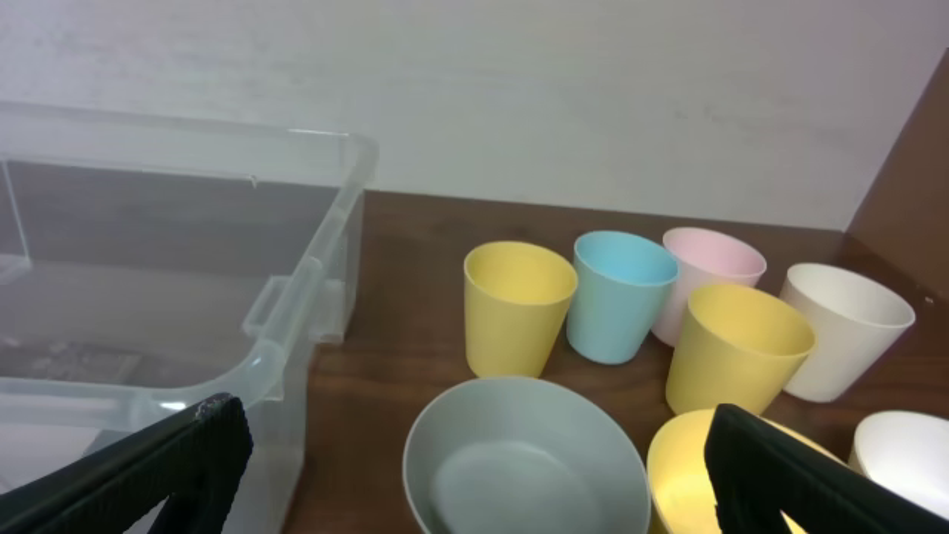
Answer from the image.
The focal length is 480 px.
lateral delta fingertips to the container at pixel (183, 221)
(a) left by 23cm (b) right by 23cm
(a)

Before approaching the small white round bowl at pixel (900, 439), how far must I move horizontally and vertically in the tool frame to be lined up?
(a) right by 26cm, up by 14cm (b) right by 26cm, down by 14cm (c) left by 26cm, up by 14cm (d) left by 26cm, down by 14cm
(b)

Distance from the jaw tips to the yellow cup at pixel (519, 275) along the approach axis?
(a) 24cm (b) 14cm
(a)

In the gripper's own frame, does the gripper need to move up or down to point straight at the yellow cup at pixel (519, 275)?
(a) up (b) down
(b)

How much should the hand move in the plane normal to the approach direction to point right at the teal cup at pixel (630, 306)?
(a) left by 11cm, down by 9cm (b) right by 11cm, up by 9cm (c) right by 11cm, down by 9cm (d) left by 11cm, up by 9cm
(c)

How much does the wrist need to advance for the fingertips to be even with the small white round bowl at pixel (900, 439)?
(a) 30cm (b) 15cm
(b)

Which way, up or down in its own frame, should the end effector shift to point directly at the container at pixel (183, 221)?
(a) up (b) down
(b)

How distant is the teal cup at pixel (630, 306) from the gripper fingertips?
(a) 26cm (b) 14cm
(a)

